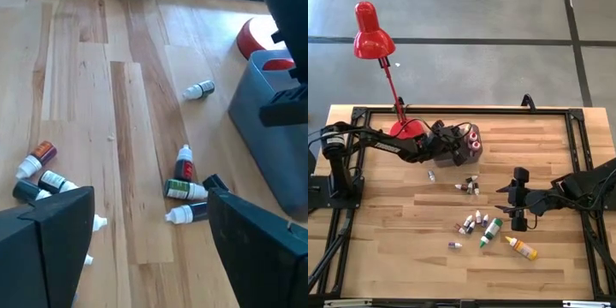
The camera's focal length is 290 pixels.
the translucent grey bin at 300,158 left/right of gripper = right
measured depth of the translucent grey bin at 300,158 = 28 centimeters
